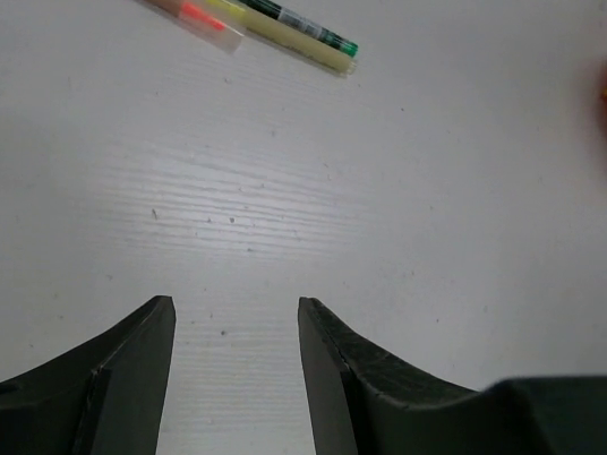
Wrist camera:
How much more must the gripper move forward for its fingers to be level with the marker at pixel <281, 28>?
Around 0.199 metres.
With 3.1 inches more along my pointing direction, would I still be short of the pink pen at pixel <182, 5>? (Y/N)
Y.
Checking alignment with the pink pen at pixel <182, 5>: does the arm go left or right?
Left.
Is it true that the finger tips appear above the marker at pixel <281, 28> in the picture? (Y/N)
N.
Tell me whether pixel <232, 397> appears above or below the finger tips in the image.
Below.
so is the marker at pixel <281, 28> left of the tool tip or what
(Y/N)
N.
